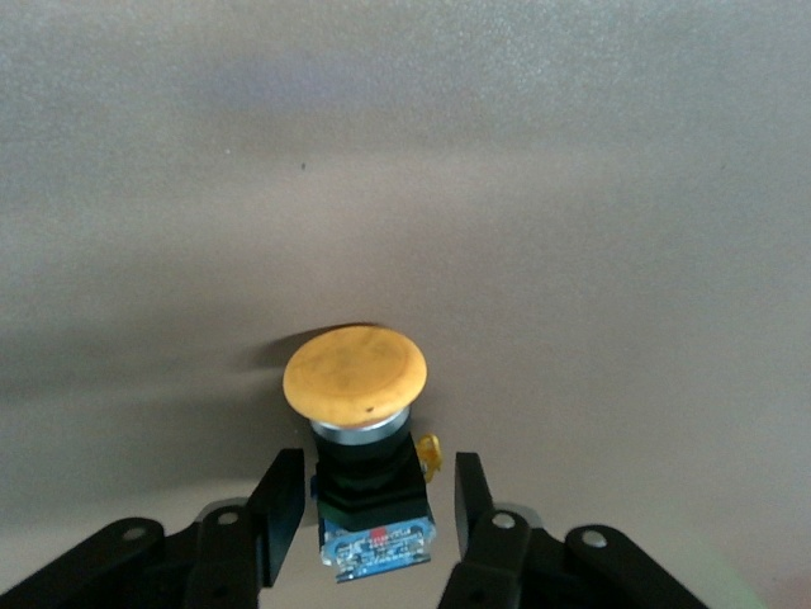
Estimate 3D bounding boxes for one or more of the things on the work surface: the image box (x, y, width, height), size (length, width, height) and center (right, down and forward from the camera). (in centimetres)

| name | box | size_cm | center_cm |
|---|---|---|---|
| yellow push button switch | [283, 326, 144, 102] | [3.8, 1.5, 2.9] | [-1.4, 1.8, 13.8] |

